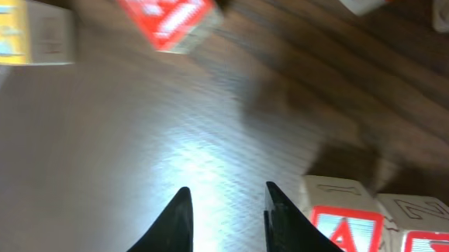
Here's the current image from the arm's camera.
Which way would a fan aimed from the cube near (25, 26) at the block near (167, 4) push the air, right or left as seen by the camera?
right
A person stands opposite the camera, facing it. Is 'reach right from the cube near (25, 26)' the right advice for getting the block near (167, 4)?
no
